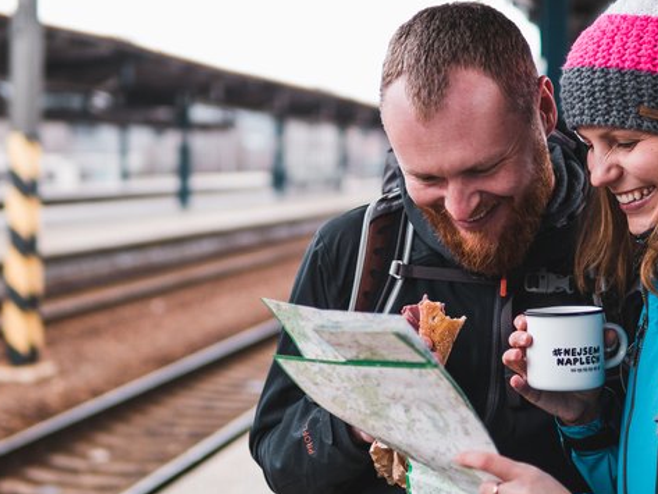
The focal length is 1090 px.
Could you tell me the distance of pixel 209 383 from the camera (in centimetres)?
1056

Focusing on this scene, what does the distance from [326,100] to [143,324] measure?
24.4 meters

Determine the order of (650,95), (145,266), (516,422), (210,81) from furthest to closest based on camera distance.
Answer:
(210,81), (145,266), (516,422), (650,95)

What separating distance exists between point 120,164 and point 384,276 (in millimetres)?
43085

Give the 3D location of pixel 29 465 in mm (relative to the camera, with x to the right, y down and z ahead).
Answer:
(-2060, 1512, 7724)

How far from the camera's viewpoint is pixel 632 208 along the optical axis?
5.10 ft

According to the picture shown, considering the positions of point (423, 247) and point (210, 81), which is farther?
point (210, 81)

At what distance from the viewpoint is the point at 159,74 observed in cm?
2532

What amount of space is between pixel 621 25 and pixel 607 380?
570 millimetres

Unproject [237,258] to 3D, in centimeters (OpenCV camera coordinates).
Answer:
(-188, 23, 2261)

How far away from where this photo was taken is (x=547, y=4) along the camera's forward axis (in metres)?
10.3

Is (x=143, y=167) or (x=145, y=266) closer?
(x=145, y=266)

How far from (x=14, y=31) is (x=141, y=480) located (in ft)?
15.9

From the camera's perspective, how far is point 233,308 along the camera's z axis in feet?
51.7

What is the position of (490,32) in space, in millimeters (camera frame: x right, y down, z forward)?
(264, -351, 1758)

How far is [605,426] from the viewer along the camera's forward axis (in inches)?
66.4

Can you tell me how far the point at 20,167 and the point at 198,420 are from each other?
3.07m

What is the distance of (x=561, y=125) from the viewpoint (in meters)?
2.09

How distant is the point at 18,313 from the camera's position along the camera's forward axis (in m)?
10.5

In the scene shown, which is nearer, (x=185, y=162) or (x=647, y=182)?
(x=647, y=182)

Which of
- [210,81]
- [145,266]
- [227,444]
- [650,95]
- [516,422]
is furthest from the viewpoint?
[210,81]

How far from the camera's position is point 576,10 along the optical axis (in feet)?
69.9

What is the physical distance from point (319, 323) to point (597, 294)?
0.58 m
